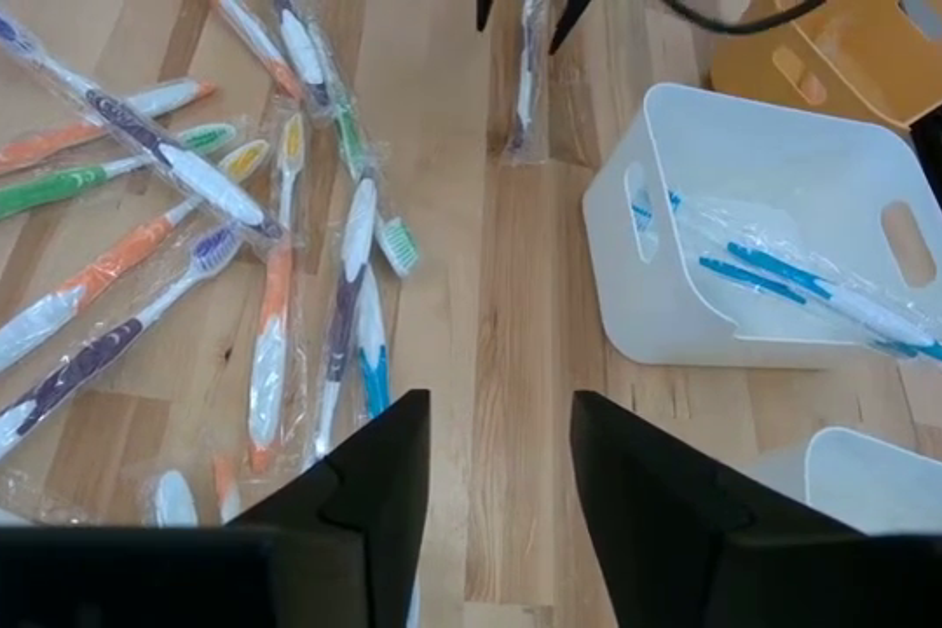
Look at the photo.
Query: I want to know the distance between the gripper fingertips and the plastic-wrapped toothbrush at 197,177. In centimetres, please. A rough figure will do.
Result: Approx. 22 cm.
Query: Is the white bin at 710,145 left or right of the gripper, and by how much? In centimetres, please. A rough figure will do.
Result: 15 cm right.
Query: how much further forward from the gripper tips to the white bin at 710,145
In centimetres, please. A rough figure will do.
Result: Approx. 27 cm.
Query: Do the fingers need to come up or go down in the wrist cam's view to aim at the white bin at 710,145?
Result: Up.
